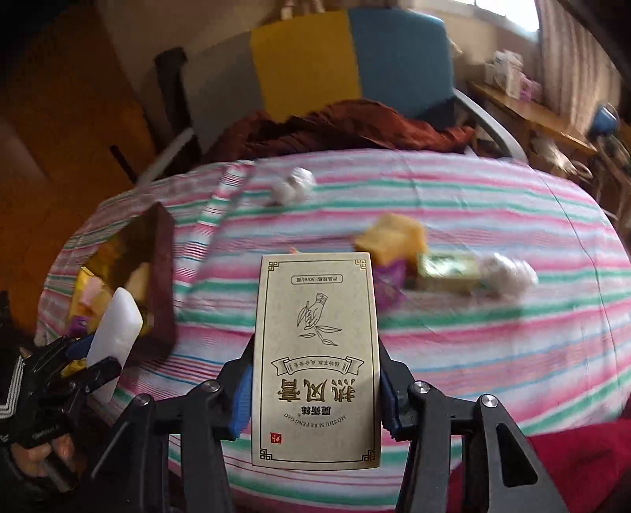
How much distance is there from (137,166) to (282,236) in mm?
1324

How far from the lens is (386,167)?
378 mm

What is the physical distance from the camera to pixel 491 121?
1.574 feet

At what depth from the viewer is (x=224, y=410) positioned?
6.9 centimetres

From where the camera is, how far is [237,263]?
0.31 metres

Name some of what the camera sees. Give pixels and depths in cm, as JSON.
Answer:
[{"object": "beige printed carton", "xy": [318, 355], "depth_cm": 9.3}]

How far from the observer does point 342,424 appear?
79 mm

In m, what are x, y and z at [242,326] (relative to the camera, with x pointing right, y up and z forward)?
(-0.080, -0.056, 0.261)

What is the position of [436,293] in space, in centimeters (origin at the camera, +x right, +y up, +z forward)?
(13.6, -1.8, 24.6)

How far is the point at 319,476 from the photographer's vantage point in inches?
6.45

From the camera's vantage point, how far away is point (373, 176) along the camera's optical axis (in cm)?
36.7

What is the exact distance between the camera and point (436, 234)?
0.29 meters

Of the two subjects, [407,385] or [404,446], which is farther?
[404,446]

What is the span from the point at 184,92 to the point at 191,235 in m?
0.93

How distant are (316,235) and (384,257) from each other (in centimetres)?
11.6

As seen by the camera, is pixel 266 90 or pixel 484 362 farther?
pixel 266 90

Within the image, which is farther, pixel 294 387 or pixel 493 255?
pixel 493 255

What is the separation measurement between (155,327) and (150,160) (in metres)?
1.44
